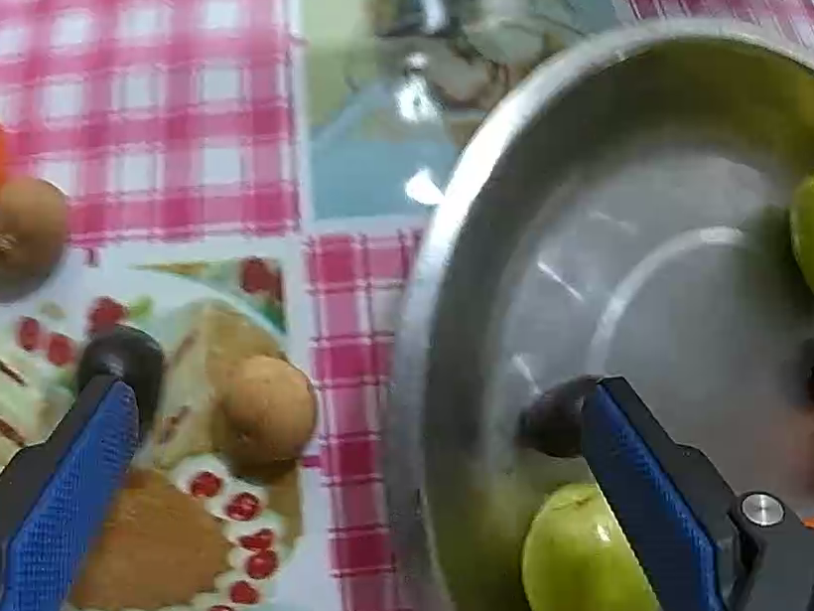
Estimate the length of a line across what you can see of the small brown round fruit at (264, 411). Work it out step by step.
Actual size ≈ 2.4 cm
Edge pixels: (218, 411), (316, 411)
Size in the image = 316 − 218 = 98 px
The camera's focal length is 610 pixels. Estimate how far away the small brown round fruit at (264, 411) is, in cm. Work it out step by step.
Distance = focal length × actual size / size in the image = 610 × 2.4 / 98 = 14.9 cm
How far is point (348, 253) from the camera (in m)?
0.168
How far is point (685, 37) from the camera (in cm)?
15.8
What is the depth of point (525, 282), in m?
0.165
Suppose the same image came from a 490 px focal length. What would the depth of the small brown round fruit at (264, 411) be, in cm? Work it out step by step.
Distance = focal length × actual size / size in the image = 490 × 2.4 / 98 = 12.0 cm
